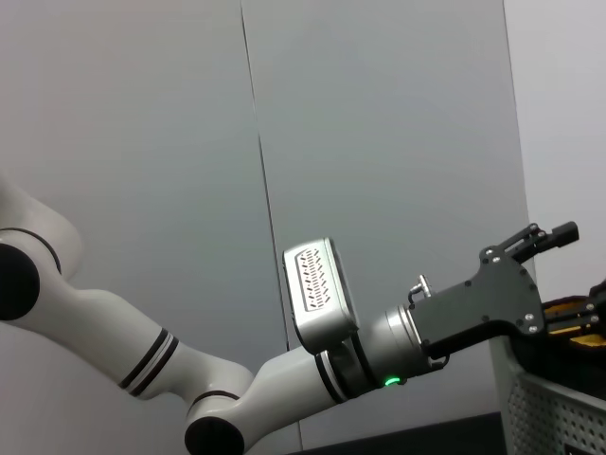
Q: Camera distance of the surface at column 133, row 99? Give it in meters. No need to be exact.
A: 0.82 m
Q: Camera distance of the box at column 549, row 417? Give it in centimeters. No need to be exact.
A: 47 cm
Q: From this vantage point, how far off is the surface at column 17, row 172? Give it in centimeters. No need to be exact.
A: 79 cm
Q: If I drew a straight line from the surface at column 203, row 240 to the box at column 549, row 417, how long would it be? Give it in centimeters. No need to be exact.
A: 52 cm
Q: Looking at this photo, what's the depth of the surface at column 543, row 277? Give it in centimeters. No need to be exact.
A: 87 cm
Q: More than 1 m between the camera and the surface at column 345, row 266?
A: Nope
